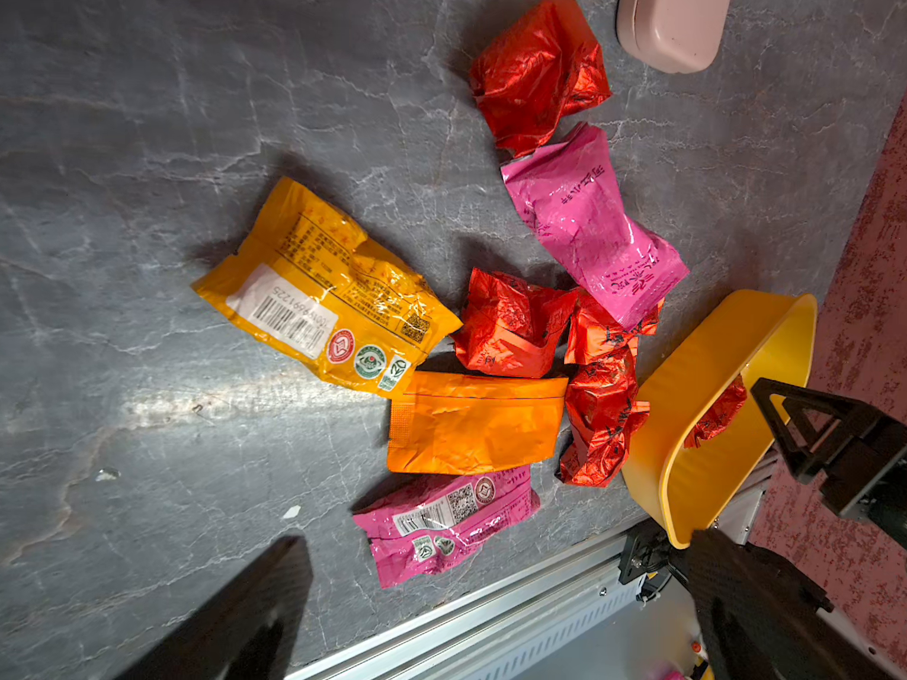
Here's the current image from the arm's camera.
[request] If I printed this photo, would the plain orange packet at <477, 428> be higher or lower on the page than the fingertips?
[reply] In the photo, the plain orange packet at <477, 428> appears higher than the fingertips.
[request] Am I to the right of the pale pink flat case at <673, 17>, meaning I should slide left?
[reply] No.
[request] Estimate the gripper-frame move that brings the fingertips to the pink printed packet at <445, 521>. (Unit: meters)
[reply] Go 0.031 meters to the left, 0.113 meters down and 0.098 meters forward.
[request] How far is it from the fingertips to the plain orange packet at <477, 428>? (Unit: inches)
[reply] 5.5 inches in a straight line.
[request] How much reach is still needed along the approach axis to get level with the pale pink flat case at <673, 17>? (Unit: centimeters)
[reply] About 21.0 centimeters, forward only.
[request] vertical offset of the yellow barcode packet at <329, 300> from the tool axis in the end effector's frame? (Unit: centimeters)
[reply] It's 2.3 centimeters up.
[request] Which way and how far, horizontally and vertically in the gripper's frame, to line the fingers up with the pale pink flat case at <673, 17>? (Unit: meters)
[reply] Aligning the claw with the pale pink flat case at <673, 17> in the tool frame takes 0.098 meters to the right and 0.132 meters up.
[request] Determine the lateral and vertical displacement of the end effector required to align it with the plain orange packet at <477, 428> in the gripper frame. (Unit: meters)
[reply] The in-plane displacement from the gripper axis to the plain orange packet at <477, 428> amounts to 0.012 meters to the left and 0.067 meters down.
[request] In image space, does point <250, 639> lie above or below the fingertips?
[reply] Point <250, 639> appears below the fingertips in the camera image.
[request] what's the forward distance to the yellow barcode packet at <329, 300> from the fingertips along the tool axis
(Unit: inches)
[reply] I'd say 3.4 inches.
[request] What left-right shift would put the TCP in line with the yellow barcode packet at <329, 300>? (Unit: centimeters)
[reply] 6.9 centimeters to the left.
